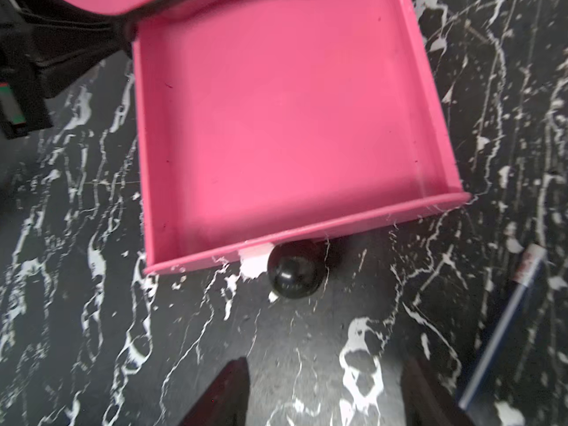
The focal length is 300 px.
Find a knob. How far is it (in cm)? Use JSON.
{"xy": [295, 274], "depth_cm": 14.8}
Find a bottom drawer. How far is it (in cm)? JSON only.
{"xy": [281, 111], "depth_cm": 19.7}
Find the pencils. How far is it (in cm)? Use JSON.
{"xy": [505, 317], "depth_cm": 14.2}
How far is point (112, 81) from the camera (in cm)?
27.0
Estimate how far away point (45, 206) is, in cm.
26.7
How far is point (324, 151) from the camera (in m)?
0.185
